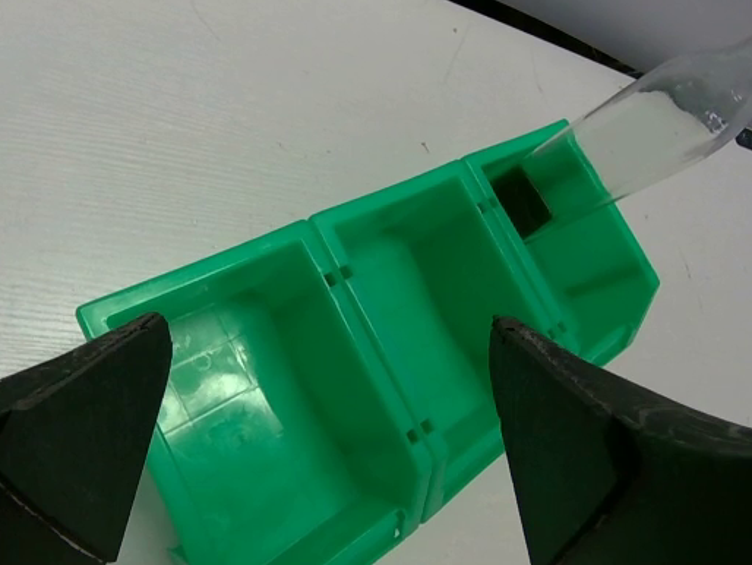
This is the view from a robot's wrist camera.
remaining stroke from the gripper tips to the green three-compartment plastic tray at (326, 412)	6.4 centimeters
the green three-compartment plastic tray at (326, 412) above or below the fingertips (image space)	below
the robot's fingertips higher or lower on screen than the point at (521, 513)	higher
